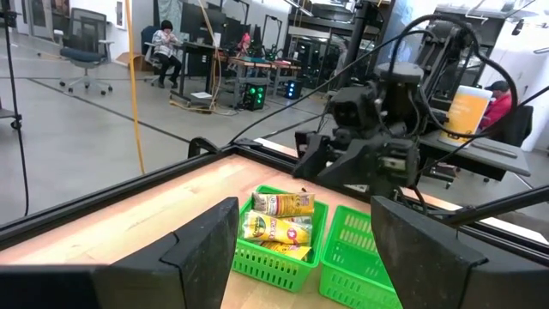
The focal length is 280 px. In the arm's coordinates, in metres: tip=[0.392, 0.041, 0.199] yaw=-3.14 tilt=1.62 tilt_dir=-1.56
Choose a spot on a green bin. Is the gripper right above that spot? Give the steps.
Green bin: at (258, 262)
Going straight down, the gripper lands: below the image
Error right in the image: about 0.004 m
Error up in the image: about 0.174 m
Image right, in the arm's axes = (cos(yaw), sin(yaw)) = (cos(-3.14), sin(-3.14)) = (-1.000, -0.002)
Image up, in the arm's axes = (-sin(yaw), cos(yaw)) = (0.002, -1.000)
Move = error right * image right + error up * image up = 0.004 * (-1.000, -0.002) + 0.174 * (0.002, -1.000) = (-0.004, -0.174) m
New position = tip + move = (0.392, 0.041) + (-0.004, -0.174) = (0.388, -0.133) m
Length of the move = sqrt((-0.004)^2 + (-0.174)^2) = 0.174 m
Lined up (within 0.02 m)? 0.174 >= 0.02, so no
